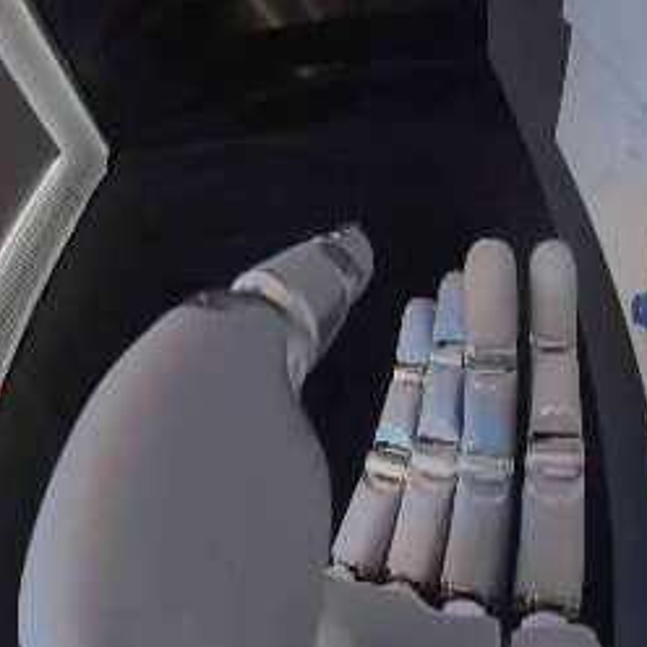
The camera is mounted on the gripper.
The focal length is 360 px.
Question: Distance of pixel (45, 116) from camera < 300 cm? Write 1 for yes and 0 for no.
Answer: 1

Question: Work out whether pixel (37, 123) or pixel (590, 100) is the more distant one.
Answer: pixel (37, 123)

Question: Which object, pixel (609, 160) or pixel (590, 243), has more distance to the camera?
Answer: pixel (590, 243)

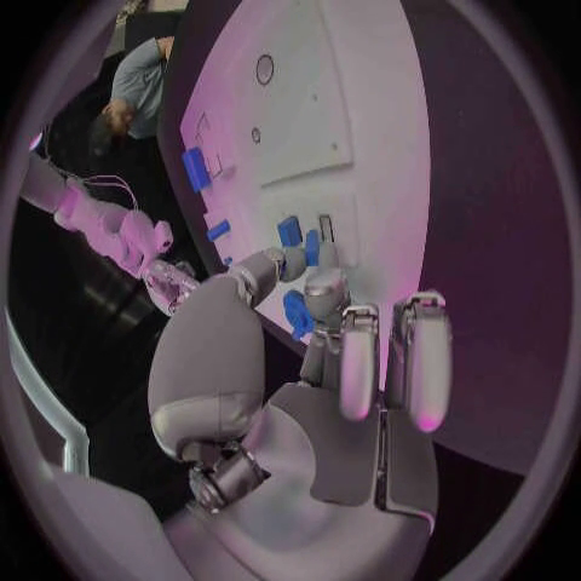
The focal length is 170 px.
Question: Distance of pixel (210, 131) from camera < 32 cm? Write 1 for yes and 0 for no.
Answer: 1

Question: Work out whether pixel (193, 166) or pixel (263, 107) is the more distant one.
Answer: pixel (193, 166)

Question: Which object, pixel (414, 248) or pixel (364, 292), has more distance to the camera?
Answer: pixel (364, 292)

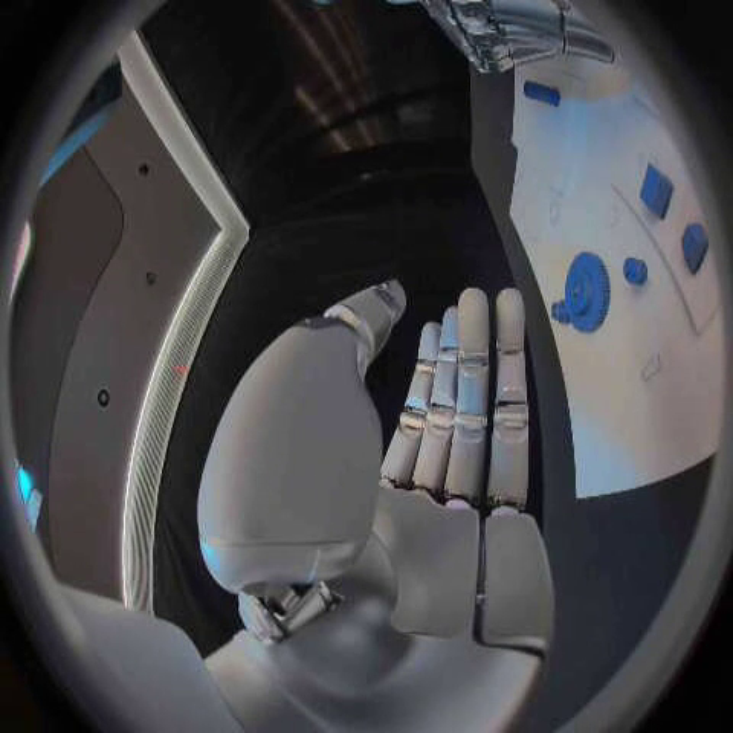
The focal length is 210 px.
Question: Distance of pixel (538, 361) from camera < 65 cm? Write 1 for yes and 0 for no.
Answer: 1

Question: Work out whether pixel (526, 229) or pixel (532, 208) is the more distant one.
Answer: pixel (526, 229)

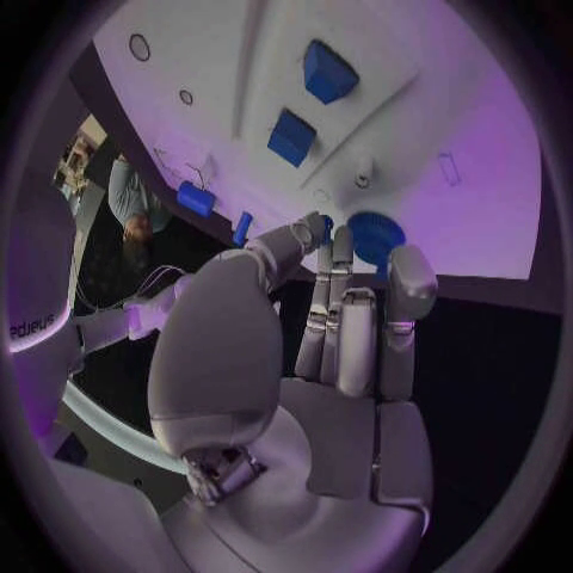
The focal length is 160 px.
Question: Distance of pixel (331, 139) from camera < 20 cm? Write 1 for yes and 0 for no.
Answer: 1

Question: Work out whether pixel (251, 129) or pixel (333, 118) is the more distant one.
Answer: pixel (251, 129)

